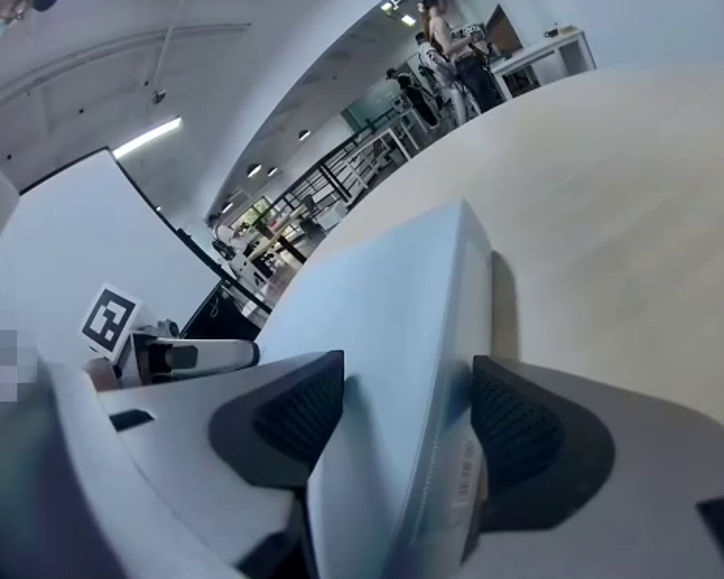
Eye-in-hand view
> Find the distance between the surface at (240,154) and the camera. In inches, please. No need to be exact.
155
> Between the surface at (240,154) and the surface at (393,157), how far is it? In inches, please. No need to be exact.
121
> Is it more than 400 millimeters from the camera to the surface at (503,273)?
no
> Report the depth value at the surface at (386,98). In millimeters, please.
3979
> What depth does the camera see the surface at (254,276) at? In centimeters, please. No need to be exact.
220
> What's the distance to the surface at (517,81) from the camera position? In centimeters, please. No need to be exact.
267
